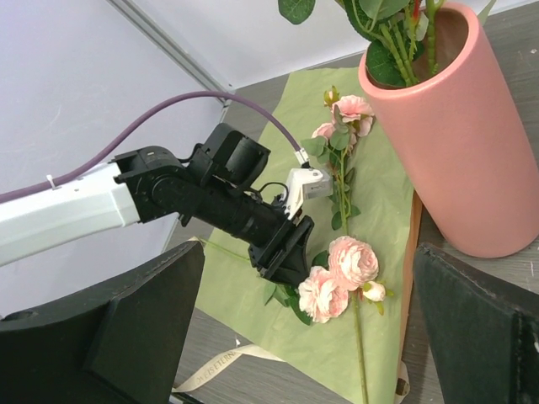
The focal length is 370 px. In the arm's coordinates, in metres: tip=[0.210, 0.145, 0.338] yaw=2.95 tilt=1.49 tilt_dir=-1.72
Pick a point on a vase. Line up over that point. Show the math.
Vase: pixel (449, 118)
Spot straight below the gripper: (484, 373)
Gap right in the picture ≈ 0.061 m (measured parallel to the ground, though from here the point appears left of the landing spot)
Gap up in the picture ≈ 0.121 m
Picture right, in the arm's axes = (cos(yaw), sin(yaw)) = (cos(2.95), sin(2.95)) = (-0.982, 0.190)
Picture up, in the arm's axes = (-sin(yaw), cos(yaw)) = (-0.190, -0.982)
Move = gap right × picture right + gap up × picture up = 0.061 × (-0.982, 0.190) + 0.121 × (-0.190, -0.982) = (-0.083, -0.107) m
New position = tip + move = (0.210, 0.145) + (-0.083, -0.107) = (0.127, 0.038) m
Distance to move = √((-0.083)² + (-0.107)²) = 0.135 m
Already lined up (within 0.02 m)? 0.135 ≥ 0.02, so no
